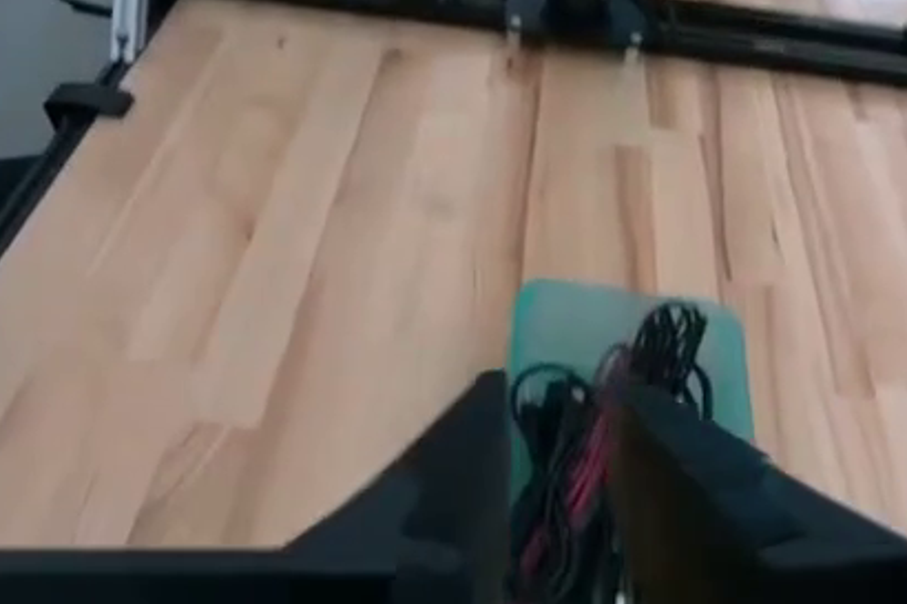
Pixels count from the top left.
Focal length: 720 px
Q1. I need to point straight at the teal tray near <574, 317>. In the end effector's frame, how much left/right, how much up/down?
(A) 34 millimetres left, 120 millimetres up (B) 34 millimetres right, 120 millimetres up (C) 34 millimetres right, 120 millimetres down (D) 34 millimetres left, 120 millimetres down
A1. (C)

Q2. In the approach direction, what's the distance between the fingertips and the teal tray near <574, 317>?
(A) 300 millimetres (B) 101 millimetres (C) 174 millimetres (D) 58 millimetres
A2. (A)

